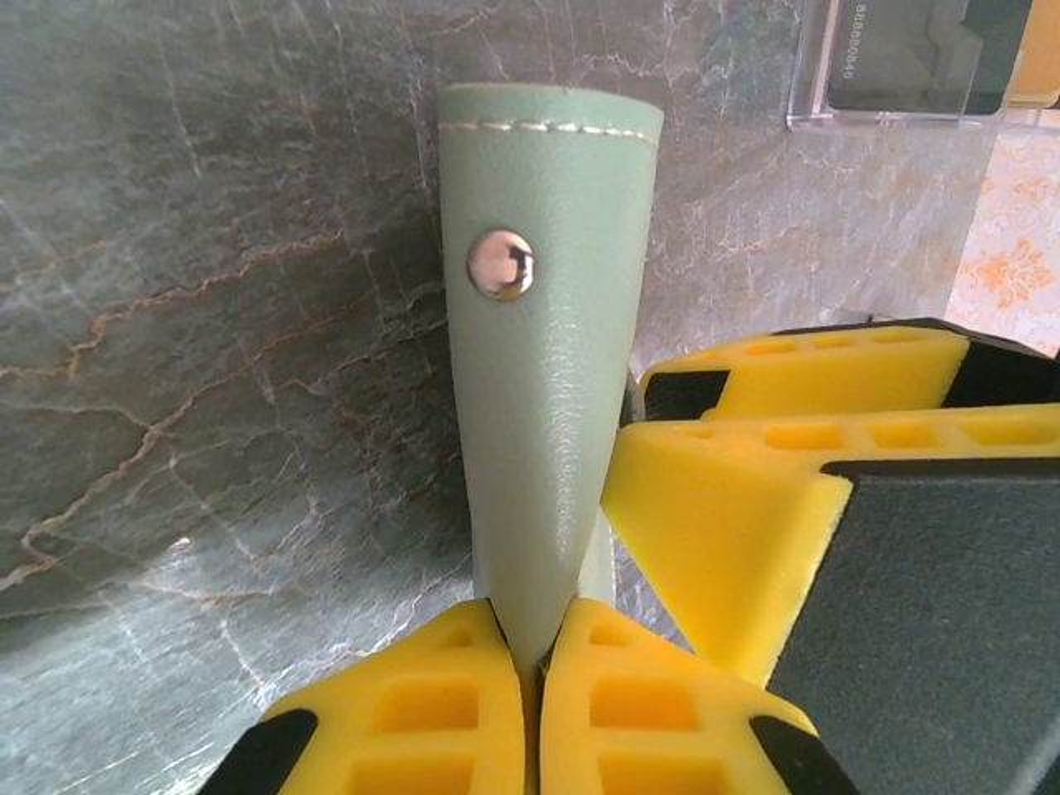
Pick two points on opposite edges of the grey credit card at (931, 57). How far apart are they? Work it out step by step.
Physical span ≈ 5.4 cm
Edge pixels: (832, 57), (1017, 57)
Apparent span = 1017 - 832 = 185 px
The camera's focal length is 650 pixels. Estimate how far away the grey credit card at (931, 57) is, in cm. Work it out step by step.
Depth = focal length * physical span / apparent span = 650 * 5.4 / 185 = 19.0 cm
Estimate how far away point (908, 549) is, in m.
0.074
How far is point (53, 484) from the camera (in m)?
0.080
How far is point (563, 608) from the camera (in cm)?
8.1
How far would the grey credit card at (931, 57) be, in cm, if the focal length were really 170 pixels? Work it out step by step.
Depth = focal length * physical span / apparent span = 170 * 5.4 / 185 = 5.0 cm
